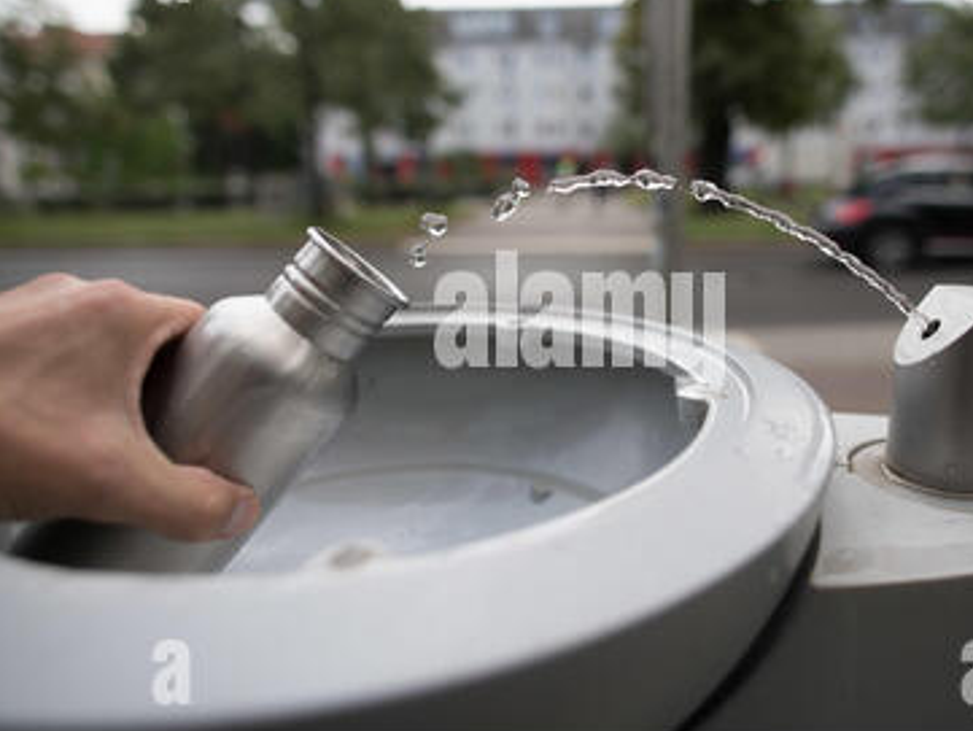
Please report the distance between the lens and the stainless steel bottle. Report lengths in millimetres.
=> 393 millimetres
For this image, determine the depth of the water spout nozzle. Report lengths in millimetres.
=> 446 millimetres
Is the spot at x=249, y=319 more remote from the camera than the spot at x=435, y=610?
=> Yes
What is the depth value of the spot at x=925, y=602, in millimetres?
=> 387 millimetres
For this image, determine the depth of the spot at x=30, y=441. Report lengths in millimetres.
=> 340 millimetres
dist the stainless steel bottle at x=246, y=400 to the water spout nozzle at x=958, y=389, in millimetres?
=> 312 millimetres
